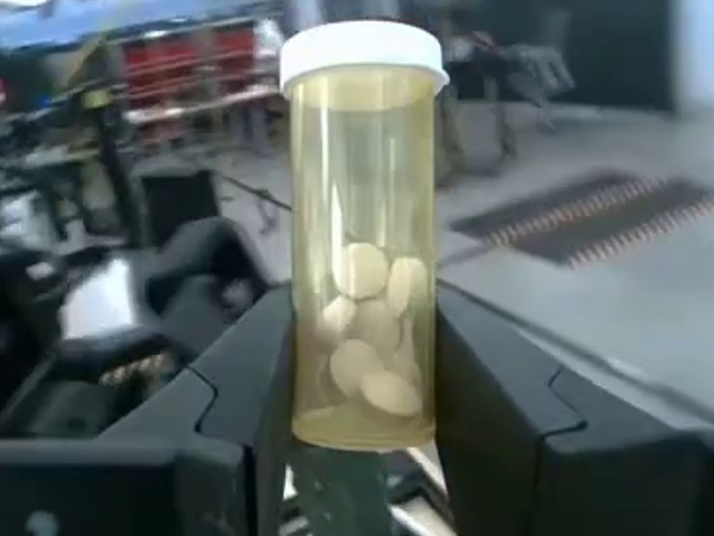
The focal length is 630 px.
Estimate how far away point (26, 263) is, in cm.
19.1
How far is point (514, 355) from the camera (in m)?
0.078
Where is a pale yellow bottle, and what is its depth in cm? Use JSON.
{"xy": [363, 76], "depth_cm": 9.3}
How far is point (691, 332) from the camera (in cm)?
253.0
